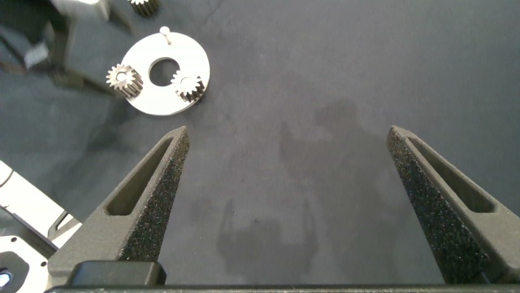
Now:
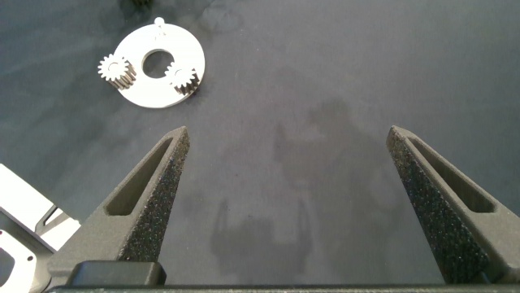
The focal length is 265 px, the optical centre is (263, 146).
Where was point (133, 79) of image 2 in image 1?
[140, 87]
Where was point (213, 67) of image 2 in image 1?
[218, 74]
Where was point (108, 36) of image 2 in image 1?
[115, 45]
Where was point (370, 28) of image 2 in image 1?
[373, 32]
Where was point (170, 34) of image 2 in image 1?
[175, 43]
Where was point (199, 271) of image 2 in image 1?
[207, 276]
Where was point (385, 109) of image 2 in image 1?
[390, 112]
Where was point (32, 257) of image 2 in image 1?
[46, 263]
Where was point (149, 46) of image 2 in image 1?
[156, 55]
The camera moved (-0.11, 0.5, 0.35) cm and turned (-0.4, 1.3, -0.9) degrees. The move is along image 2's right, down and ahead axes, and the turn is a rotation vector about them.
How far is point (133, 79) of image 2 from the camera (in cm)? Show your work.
In image 1: (140, 87)
Lens distortion: small
Corrected for the turn = (140, 87) rotated by (0.4, -1.3, 0.9) degrees = (133, 82)
Disparity in y = 82 - 79 = 3 px, too small to triangulate
Estimated depth ~ 38.4 cm
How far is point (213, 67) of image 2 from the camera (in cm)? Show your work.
In image 1: (218, 74)
Lens distortion: small
Corrected for the turn = (218, 74) rotated by (0.4, -1.3, 0.9) degrees = (213, 71)
Disparity in y = 71 - 67 = 4 px, too small to triangulate
Estimated depth ~ 40.2 cm
